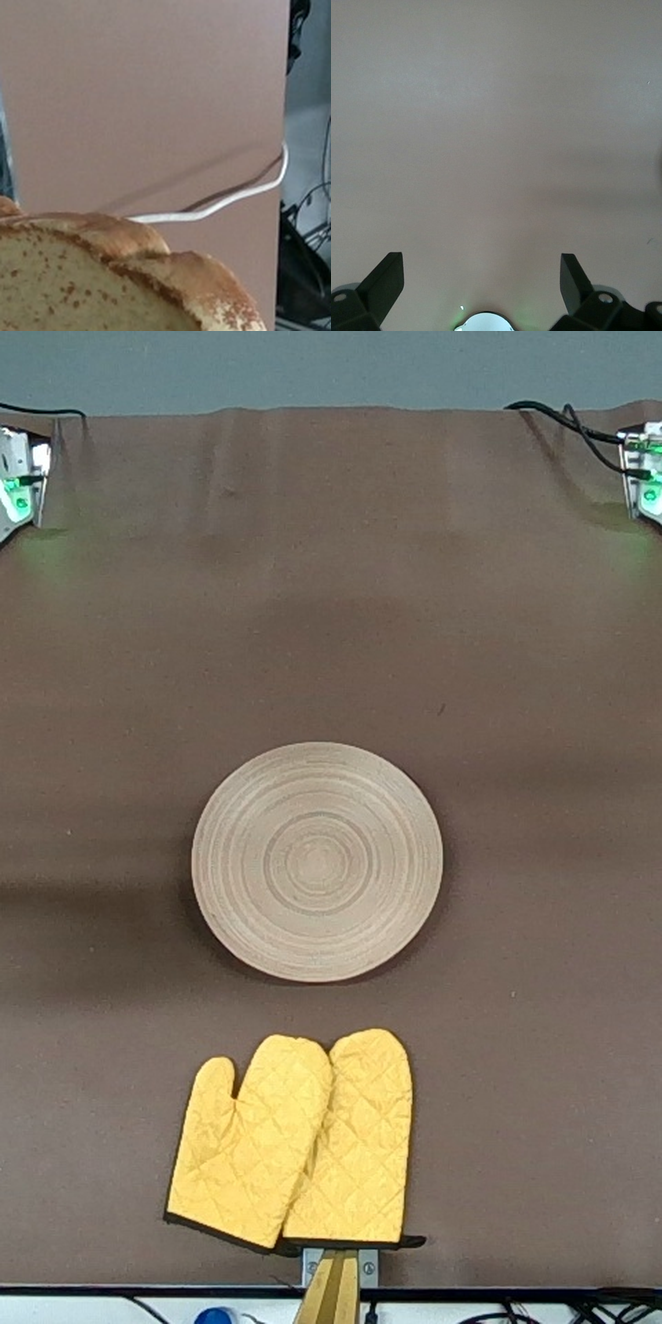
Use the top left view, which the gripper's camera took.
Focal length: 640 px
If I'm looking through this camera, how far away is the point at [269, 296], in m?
0.870 m
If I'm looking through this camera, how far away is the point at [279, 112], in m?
0.805 m
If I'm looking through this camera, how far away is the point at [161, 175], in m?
0.669 m
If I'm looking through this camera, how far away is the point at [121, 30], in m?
0.602 m
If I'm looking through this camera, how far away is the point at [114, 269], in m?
0.159 m
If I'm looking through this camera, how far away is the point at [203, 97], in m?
0.696 m
